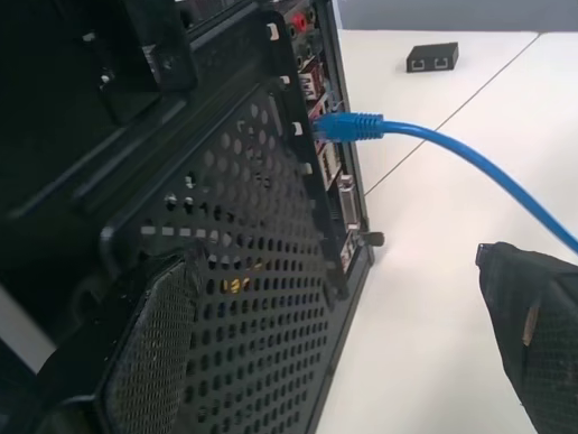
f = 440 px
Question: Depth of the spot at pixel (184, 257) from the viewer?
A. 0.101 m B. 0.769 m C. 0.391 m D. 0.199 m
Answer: A.

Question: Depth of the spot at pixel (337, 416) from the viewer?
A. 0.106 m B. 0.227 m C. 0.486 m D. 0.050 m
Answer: B.

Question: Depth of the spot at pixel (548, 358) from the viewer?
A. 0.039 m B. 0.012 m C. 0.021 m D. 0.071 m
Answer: D.

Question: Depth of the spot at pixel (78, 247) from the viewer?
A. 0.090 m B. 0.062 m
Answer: A.

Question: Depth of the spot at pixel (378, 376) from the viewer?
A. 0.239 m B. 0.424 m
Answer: A.

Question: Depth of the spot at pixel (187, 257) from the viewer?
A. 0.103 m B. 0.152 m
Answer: A.

